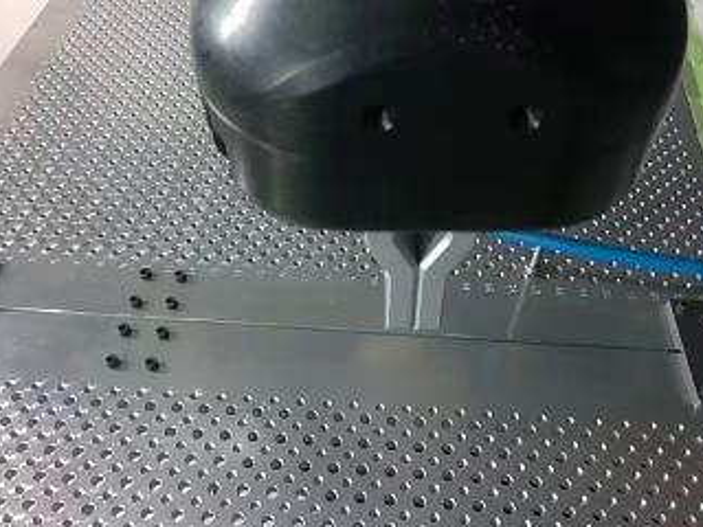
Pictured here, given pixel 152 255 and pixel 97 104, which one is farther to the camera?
pixel 97 104

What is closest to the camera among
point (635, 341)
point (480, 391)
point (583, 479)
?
point (583, 479)

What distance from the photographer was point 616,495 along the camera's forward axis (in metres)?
0.451

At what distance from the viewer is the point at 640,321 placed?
21.65 inches

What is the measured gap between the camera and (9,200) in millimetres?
643

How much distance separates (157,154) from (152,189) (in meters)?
0.054

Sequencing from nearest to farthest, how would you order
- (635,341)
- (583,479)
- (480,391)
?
(583,479) → (480,391) → (635,341)

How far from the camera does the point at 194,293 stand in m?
0.568

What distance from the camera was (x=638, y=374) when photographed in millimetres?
516

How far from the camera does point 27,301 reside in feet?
1.839

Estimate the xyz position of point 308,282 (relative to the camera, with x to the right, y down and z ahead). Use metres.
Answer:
(-0.037, 0.016, 0.578)

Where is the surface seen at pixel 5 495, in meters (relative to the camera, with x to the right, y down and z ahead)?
(-0.233, 0.156, 0.451)

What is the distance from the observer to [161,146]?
2.294 feet

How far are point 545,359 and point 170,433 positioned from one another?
11.52 inches

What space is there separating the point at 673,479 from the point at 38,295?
51.3cm

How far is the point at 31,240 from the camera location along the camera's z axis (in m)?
0.608

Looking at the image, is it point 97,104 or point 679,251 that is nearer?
point 679,251

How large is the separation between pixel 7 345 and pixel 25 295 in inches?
2.03

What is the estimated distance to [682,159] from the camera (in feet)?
2.258

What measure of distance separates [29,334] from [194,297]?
0.428 ft

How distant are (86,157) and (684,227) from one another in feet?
1.928

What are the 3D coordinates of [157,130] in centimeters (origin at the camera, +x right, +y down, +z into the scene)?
(-20.6, -14.1, 71.8)
